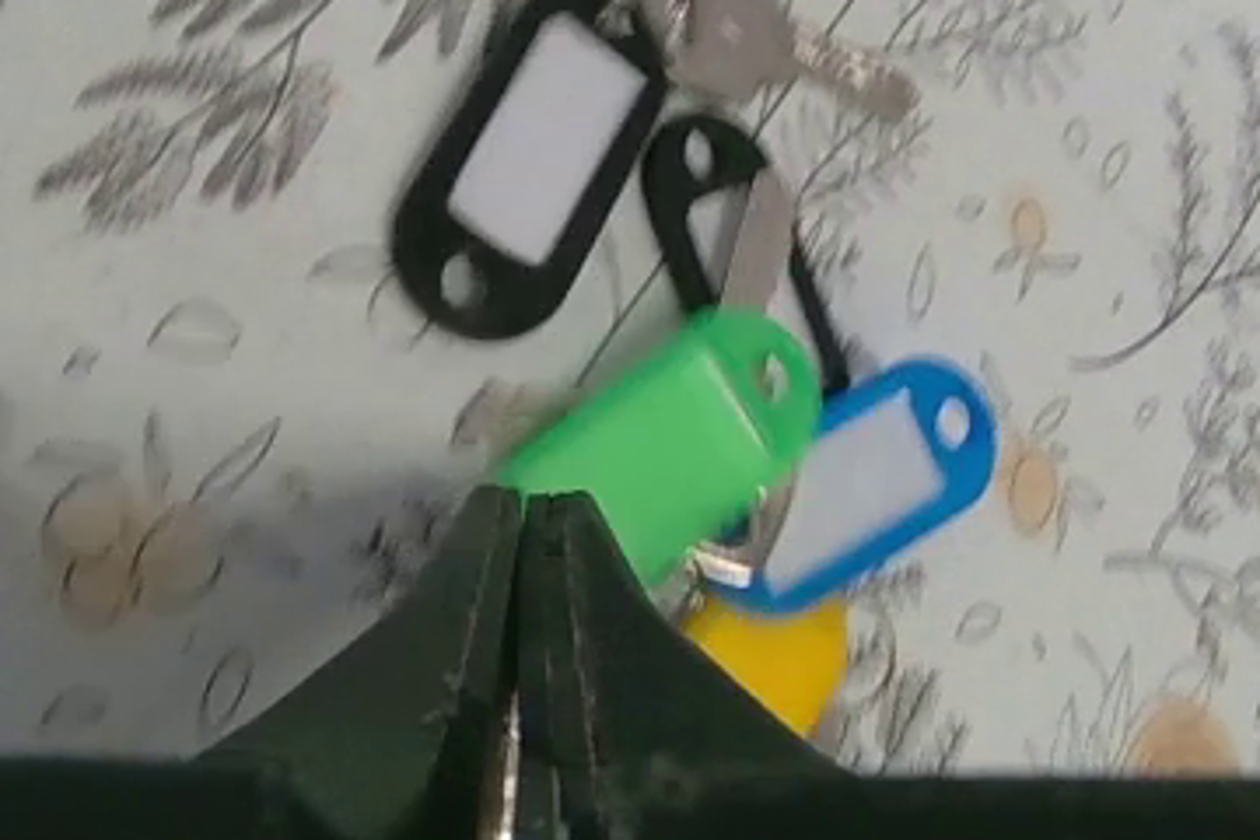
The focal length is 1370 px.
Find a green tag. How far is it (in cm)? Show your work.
Position in the image: (673, 453)
Endpoints: (621, 378), (734, 521)
Size in the image = √((734 - 621)² + (521 - 378)²) = 182 px
Real size ≈ 2.2 cm
Distance from the camera = focal length × real size / size in the image = 1370 × 2.2 / 182 = 16.6 cm
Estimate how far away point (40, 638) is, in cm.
12.7
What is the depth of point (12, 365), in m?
0.129
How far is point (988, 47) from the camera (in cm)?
22.0
